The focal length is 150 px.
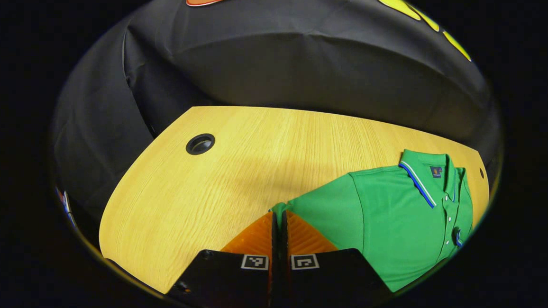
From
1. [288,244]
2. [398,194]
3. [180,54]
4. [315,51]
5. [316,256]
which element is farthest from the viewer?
[180,54]

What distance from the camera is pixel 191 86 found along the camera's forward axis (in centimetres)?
27.9

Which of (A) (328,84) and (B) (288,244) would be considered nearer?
(B) (288,244)

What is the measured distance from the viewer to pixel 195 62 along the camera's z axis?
220 mm

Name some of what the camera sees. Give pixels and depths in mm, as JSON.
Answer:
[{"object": "desk", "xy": [244, 169], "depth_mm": 185}]

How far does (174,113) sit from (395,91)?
54.6 cm

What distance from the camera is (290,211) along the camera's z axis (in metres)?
0.14

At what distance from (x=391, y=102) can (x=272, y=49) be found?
23.6 cm

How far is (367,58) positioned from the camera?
0.509 feet

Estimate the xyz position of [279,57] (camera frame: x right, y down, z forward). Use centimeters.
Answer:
(0.7, -17.5, 19.6)

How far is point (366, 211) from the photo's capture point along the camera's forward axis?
13.5cm

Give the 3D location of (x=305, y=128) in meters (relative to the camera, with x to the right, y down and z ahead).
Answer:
(0.051, -0.047, 0.237)

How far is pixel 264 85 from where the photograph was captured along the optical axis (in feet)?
0.82

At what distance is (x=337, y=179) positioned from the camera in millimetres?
168

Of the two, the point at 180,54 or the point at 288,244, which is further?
the point at 180,54

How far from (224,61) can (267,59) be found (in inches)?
3.18

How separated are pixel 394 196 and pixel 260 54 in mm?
307

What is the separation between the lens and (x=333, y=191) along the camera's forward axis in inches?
6.20
